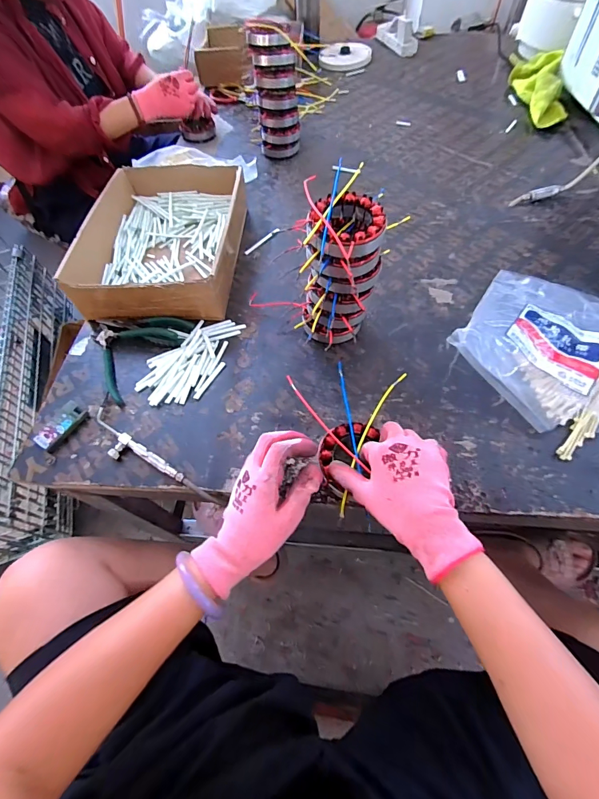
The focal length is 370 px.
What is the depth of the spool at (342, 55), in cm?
113.7
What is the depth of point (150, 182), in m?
0.611
